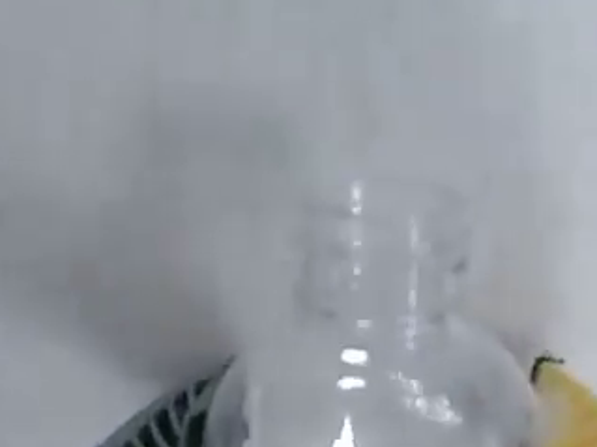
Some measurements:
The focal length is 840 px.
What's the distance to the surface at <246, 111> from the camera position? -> Approximately 11.0 cm.
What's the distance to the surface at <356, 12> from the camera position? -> Approximately 10.8 cm.
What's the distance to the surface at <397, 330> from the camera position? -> Approximately 10.9 cm.
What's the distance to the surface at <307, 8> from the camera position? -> Approximately 10.7 cm.
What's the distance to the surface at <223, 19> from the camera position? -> Approximately 10.7 cm.
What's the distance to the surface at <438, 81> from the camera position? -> Approximately 11.1 cm.
